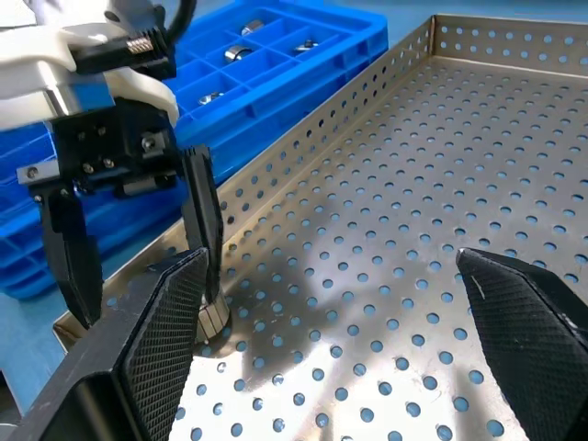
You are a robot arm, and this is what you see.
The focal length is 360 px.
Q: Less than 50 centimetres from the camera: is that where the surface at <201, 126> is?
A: Yep.
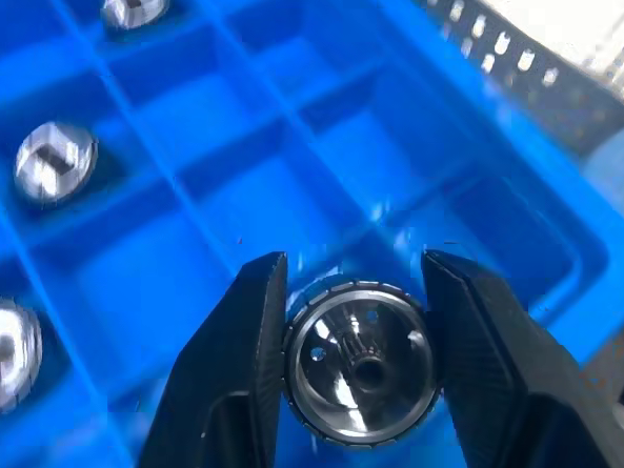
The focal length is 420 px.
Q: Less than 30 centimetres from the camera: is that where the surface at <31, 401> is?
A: Yep.
